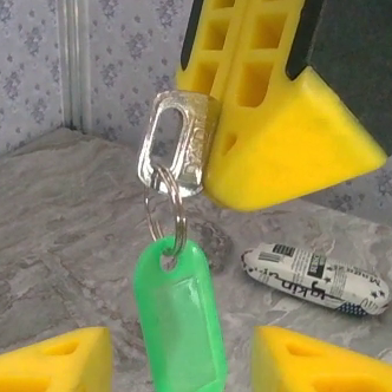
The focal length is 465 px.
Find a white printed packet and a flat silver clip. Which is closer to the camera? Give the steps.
White printed packet: at (316, 280), depth: about 49.3 cm
Flat silver clip: at (183, 143), depth: about 10.7 cm
Compare the depths: 10.7 < 49.3
Answer: flat silver clip
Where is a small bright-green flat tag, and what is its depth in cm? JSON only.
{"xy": [181, 331], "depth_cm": 11.1}
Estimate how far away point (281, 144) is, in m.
0.101
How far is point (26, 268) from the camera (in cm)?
53.7
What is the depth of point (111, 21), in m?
0.831
